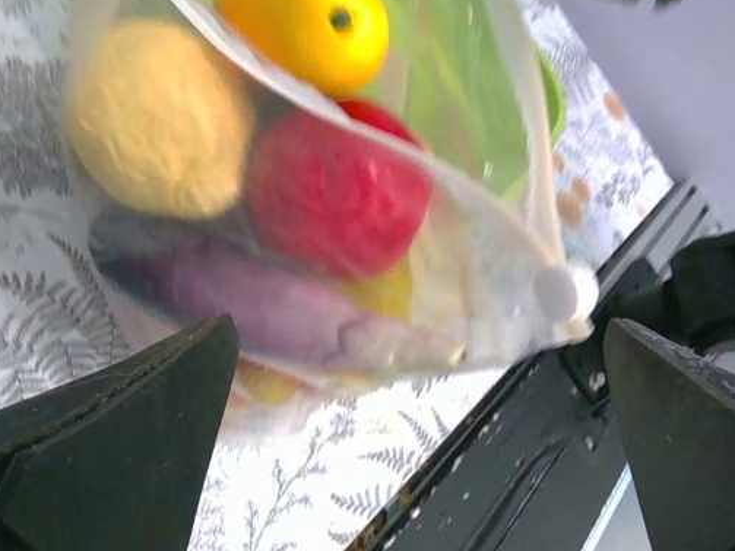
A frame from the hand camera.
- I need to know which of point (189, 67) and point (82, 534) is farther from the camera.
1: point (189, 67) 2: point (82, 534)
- 1
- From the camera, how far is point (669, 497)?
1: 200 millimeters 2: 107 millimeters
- 2
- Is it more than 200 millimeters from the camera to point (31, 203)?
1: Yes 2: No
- 1
